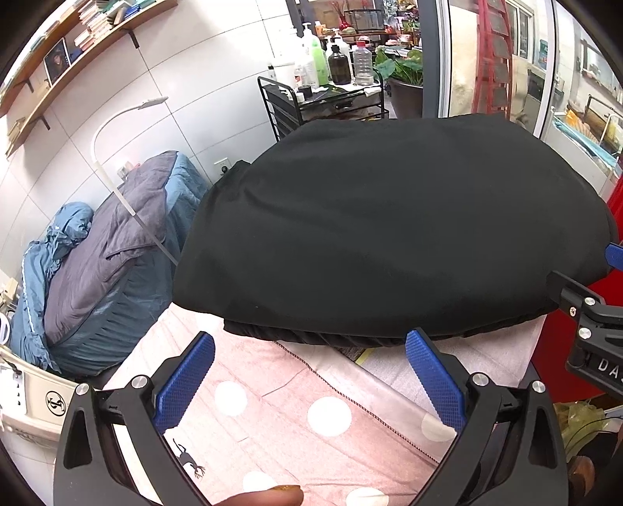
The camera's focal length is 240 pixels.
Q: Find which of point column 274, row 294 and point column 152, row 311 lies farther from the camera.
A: point column 152, row 311
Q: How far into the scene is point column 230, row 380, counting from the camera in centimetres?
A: 38.0
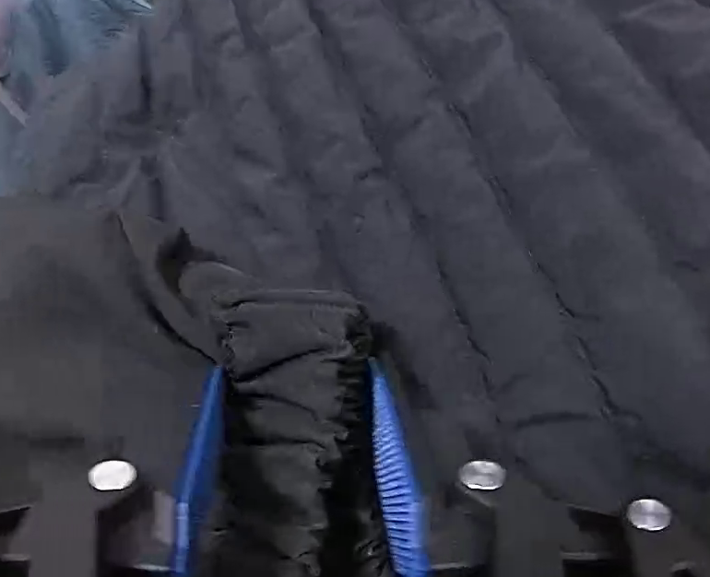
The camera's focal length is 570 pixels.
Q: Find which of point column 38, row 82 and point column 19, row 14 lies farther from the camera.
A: point column 38, row 82
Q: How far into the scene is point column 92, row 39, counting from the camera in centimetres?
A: 69.7
